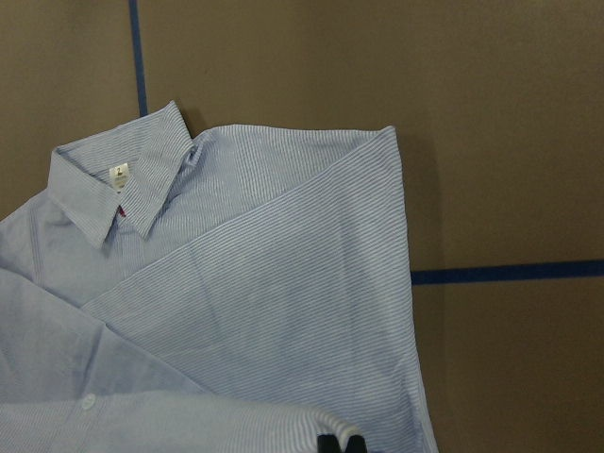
The surface at (80, 388) and the surface at (176, 146) are 271mm apart.
The camera sees the surface at (520, 19) at a depth of 272mm.
Of the surface at (339, 174) and the surface at (155, 226), the one farther from the camera is the surface at (155, 226).
Of the two, the surface at (80, 388) and the surface at (176, 146), the farther is the surface at (80, 388).
From where the picture was taken, the surface at (241, 434) is about 220mm away.
In this image, the depth of the surface at (233, 242) is roughly 362mm.
